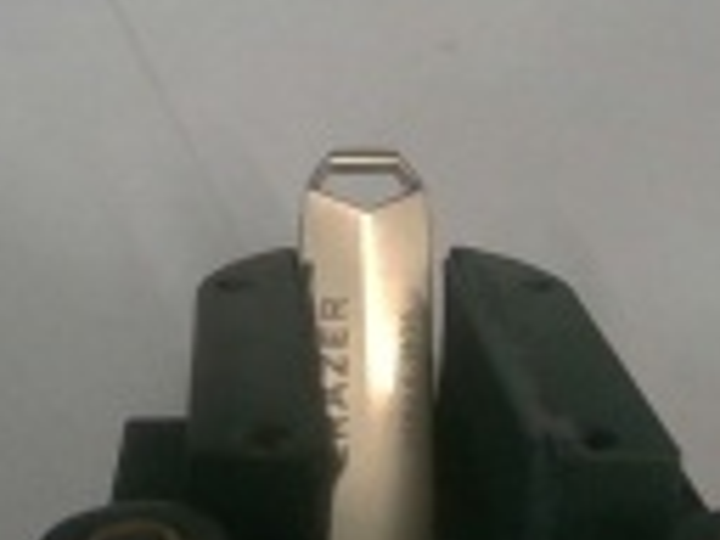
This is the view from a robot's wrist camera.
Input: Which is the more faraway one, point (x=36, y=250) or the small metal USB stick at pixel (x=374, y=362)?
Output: point (x=36, y=250)
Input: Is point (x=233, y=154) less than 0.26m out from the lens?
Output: Yes.
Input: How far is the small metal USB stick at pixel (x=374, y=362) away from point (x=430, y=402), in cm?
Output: 0.6
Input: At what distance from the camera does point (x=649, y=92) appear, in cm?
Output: 15.0
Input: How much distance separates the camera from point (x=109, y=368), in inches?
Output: 5.6
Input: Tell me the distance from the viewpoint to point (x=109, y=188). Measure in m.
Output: 0.149
